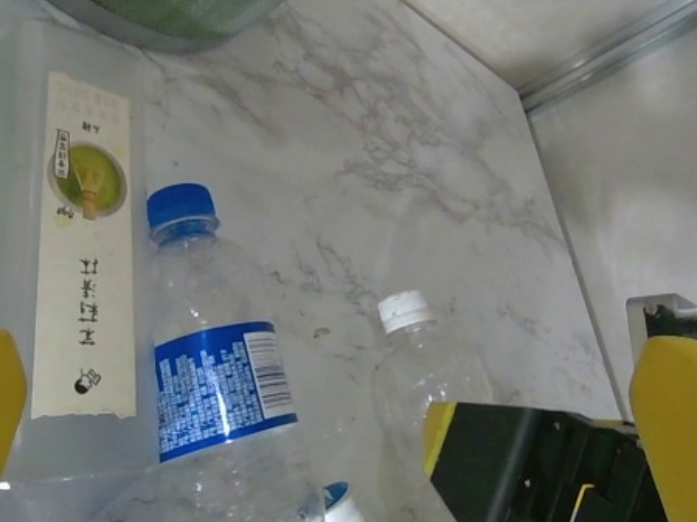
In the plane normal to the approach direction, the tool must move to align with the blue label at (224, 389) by 2 inches left and 4 inches down.
